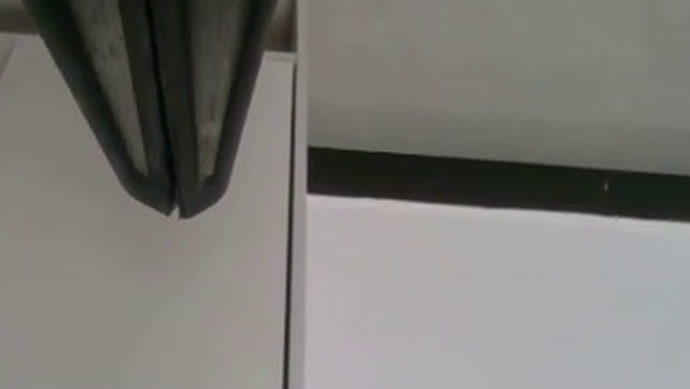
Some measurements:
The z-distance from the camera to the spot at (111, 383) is 0.387 m.
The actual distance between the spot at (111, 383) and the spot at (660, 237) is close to 0.682 m.
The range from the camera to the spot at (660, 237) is 0.868 m.
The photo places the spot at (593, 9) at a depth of 0.741 m.
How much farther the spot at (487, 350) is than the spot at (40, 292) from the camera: 0.330 m.
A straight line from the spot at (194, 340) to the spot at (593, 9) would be 0.540 m long.
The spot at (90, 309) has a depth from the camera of 0.413 m.
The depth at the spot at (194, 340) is 0.409 m.
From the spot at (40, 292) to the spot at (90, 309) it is 0.035 m.
